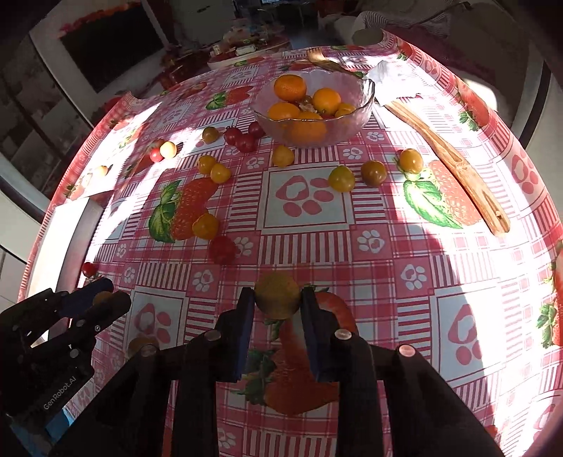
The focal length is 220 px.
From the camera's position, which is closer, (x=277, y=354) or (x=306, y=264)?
(x=277, y=354)

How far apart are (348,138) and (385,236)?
0.329 ft

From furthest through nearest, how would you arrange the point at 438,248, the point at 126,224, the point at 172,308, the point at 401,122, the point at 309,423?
the point at 126,224
the point at 401,122
the point at 172,308
the point at 438,248
the point at 309,423

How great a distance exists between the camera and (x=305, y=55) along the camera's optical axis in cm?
36.2

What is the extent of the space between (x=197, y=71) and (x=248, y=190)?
3.665 meters

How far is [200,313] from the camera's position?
150 mm

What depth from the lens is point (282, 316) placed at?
114 millimetres

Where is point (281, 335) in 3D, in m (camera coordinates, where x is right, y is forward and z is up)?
(0.003, 0.131, -0.062)

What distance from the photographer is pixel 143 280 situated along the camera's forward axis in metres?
0.177

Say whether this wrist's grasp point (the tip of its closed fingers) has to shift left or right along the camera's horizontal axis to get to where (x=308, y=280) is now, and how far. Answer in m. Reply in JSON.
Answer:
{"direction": "right", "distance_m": 0.021}

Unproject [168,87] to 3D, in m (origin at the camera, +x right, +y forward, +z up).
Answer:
(-1.521, 2.222, 2.163)

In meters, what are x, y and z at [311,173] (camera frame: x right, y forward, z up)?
(0.032, 0.186, 0.060)

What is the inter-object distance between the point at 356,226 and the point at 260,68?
0.439m

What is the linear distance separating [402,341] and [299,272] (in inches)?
3.36

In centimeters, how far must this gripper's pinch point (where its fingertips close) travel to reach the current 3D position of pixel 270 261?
3.5

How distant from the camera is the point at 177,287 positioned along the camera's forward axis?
166mm

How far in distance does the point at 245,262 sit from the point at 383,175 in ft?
0.414

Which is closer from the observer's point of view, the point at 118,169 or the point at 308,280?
the point at 308,280

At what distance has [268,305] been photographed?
0.109 metres

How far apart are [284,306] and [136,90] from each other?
3.168m

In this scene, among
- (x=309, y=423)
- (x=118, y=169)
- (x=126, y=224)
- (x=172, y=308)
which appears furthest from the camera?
(x=118, y=169)

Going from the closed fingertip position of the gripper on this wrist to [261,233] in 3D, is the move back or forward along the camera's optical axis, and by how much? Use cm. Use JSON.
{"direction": "forward", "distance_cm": 4.0}

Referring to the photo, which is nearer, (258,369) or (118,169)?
(258,369)

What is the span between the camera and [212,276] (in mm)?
161

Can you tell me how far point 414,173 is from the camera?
0.509ft

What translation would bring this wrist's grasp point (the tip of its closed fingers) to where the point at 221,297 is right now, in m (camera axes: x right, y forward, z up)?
(-0.041, 0.023, -0.006)

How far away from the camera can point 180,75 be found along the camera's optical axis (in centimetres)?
222.1
